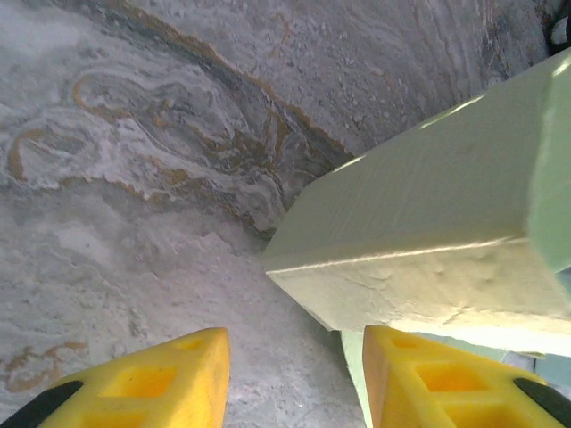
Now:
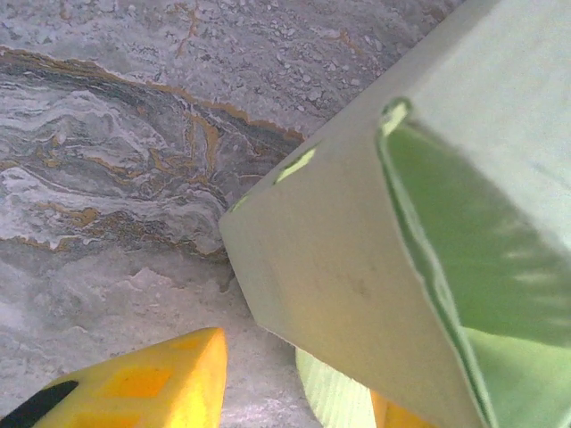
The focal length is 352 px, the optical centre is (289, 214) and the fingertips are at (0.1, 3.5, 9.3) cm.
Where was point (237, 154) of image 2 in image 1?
[297, 152]
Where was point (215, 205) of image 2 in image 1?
[274, 190]
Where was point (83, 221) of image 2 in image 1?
[173, 180]
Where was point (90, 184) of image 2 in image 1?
[185, 148]
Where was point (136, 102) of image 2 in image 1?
[233, 87]
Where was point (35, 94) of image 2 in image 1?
[158, 59]
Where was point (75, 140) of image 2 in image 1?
[181, 107]
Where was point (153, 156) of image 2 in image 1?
[236, 137]
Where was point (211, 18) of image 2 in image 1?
[300, 33]
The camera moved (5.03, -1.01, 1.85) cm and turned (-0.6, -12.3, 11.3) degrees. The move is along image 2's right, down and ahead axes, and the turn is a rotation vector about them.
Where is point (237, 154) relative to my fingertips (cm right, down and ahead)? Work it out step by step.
In image 1: (297, 152)
Lens distortion: small
Corrected for the turn = (297, 152) rotated by (0.6, 12.3, -11.3) degrees = (361, 139)
Parallax in x = 361 - 237 = 124 px
Pixels from centre = 361 - 289 = 72 px
Depth = (focal length × move right - pixels from centre × move ahead) / parallax = (352 × 5.03 - 72 × 1.85) / 124 = (1770.56 - 133.2) / 124 = 1637.36 / 124 = 13.2 cm
Right of the camera = (x - centre x) × depth / focal length = (237 - 289) × 13.2 / 352 = -1.9 cm
Down from the camera = (y - centre y) × depth / focal length = (154 - 214) × 13.2 / 352 = -2.2 cm
Offset = (right, down, depth) - fingertips = (-1.9, -2.2, 13.2) - (0.1, 3.5, 9.3) = (-2.0, -5.7, 3.9) cm
If I closed now, would that point be between the fingertips? no
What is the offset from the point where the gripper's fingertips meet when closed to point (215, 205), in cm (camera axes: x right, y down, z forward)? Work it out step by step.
In image 1: (274, 190)
Lens distortion: small
Corrected for the turn = (274, 190) rotated by (0.6, 12.3, -11.3) degrees = (345, 182)
Parallax in x = 345 - 215 = 130 px
Pixels from centre = 345 - 289 = 56 px
Depth = (focal length × move right - pixels from centre × move ahead) / parallax = (352 × 5.03 - 56 × 1.85) / 130 = (1770.56 - 103.6) / 130 = 1666.96 / 130 = 12.8 cm
Right of the camera = (x - centre x) × depth / focal length = (215 - 289) × 12.8 / 352 = -2.7 cm
Down from the camera = (y - centre y) × depth / focal length = (205 - 214) × 12.8 / 352 = -0.3 cm
Offset = (right, down, depth) - fingertips = (-2.7, -0.3, 12.8) - (0.1, 3.5, 9.3) = (-2.8, -3.8, 3.5) cm
If I closed now, would that point be between the fingertips? no
